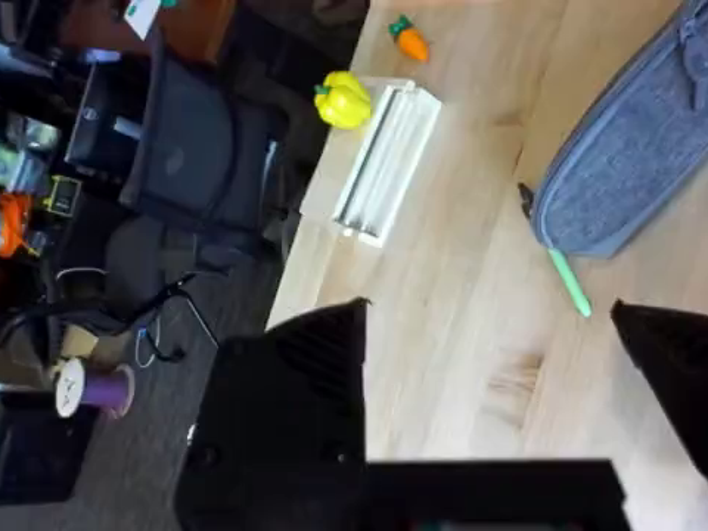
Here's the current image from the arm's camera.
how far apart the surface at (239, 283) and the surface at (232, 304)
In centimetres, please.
9.3 cm
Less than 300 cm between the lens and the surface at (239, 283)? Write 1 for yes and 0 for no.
1
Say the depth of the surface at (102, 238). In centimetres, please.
340.2 cm
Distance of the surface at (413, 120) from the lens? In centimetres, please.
62.7 cm
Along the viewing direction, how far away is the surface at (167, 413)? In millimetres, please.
2674 mm
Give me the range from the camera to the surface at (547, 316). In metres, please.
0.478 m
